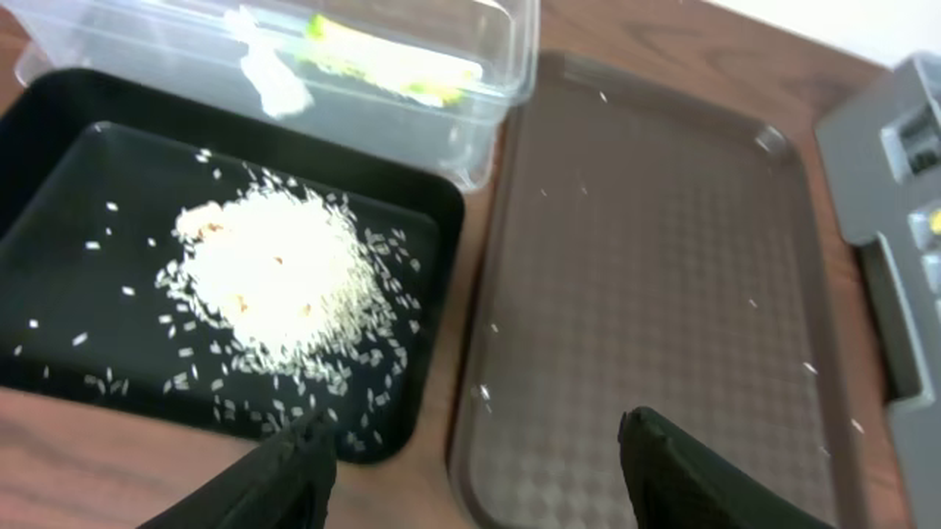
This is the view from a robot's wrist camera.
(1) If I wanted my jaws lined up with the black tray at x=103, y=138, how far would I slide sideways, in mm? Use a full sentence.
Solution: The lateral move that lines the hand up with the black tray at x=103, y=138 is 251 millimeters to the left.
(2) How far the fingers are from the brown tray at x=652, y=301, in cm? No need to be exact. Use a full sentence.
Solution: The brown tray at x=652, y=301 lies roughly 31 centimeters from the fingertips.
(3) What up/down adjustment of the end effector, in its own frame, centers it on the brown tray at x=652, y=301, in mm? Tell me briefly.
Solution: The gripper should go 118 millimeters down.
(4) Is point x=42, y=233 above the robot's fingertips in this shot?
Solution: Yes.
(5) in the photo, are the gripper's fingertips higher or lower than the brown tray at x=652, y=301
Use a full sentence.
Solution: The gripper's fingertips are lower in the photo.
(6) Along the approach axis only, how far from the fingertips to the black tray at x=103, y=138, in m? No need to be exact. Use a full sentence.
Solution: The black tray at x=103, y=138 lies ahead of the gripper tips, along the gripper axis, by 0.25 meters.
